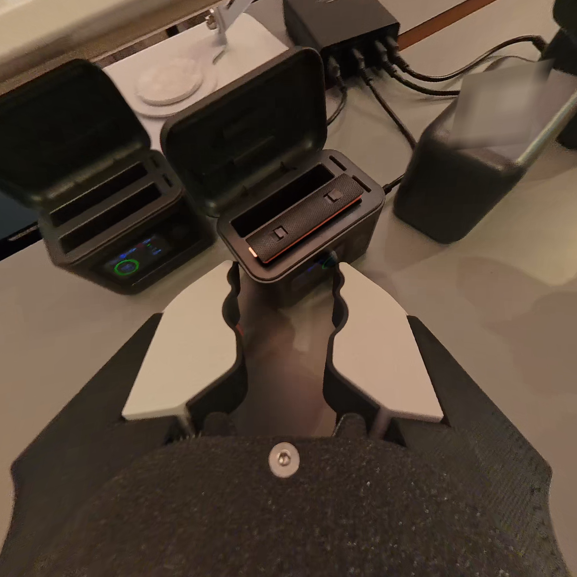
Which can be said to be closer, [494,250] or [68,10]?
[68,10]

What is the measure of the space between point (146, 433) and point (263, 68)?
0.127 m

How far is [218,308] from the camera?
92 mm

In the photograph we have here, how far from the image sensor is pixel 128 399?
0.063 m

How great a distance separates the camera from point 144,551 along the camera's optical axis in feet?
0.129

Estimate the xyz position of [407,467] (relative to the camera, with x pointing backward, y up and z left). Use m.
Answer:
(-0.049, -0.034, -0.022)

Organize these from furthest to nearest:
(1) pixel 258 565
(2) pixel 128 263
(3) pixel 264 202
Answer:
(2) pixel 128 263
(3) pixel 264 202
(1) pixel 258 565

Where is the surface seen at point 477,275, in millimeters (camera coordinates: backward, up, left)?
(-151, 8, -111)

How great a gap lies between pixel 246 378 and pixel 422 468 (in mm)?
50

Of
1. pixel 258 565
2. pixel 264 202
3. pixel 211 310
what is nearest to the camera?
pixel 258 565

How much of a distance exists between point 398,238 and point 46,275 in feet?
0.807

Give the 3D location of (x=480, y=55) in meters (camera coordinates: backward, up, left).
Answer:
(-0.207, 0.192, -0.158)

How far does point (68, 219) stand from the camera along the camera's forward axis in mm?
141

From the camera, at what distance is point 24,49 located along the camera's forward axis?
0.311 feet

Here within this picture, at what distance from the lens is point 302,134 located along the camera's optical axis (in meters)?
0.132

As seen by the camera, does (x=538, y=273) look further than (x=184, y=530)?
Yes

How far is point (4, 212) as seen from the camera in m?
0.207

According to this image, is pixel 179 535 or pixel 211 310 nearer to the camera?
pixel 179 535

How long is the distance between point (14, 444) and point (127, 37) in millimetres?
221

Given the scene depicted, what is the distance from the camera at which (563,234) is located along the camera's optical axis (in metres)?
0.154

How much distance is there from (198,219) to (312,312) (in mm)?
87

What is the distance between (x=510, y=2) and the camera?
23.4 cm

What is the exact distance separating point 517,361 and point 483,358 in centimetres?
1.6
